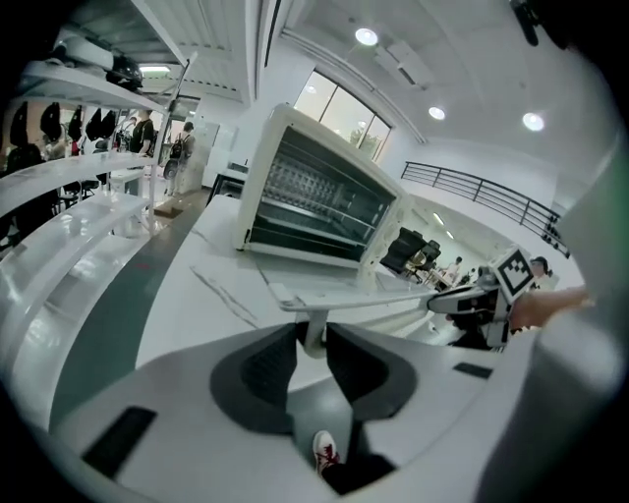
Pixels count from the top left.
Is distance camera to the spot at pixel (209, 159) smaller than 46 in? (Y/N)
N
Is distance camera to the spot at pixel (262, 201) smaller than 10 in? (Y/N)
N
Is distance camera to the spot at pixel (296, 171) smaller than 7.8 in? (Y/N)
N
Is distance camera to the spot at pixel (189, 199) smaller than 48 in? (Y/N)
N
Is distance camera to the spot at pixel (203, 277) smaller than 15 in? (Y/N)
Y
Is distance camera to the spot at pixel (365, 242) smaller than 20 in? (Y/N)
Y
